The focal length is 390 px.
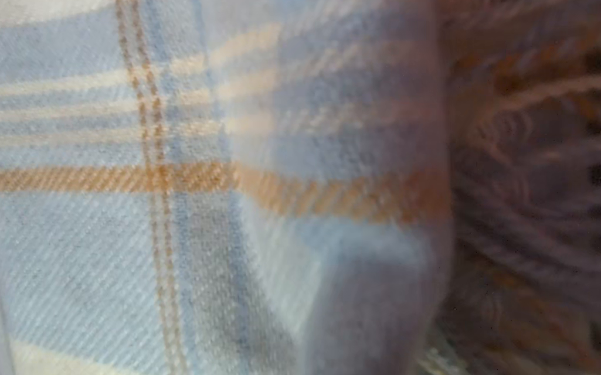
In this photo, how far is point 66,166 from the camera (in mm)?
123

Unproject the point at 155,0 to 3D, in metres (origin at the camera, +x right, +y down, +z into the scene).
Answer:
(-0.035, -0.042, 0.096)

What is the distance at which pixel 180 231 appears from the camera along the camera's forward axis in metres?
0.109

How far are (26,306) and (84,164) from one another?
0.053 metres

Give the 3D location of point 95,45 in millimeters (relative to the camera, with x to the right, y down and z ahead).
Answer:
(-54, -35, 108)

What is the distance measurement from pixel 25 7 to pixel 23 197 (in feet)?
0.175

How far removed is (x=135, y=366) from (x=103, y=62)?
82 mm

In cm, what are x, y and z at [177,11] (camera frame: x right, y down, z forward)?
(-2.9, -3.9, 9.4)

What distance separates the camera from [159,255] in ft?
0.375

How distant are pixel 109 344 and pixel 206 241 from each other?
0.164ft

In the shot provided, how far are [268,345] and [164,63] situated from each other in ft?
0.235

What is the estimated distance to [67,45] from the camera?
11.2 cm

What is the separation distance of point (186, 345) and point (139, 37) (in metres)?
0.078

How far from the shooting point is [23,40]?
4.62 inches

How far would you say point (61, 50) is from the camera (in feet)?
0.371

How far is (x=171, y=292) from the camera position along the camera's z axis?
0.376 feet

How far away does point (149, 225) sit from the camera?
11.4 centimetres

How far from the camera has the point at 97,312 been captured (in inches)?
5.05
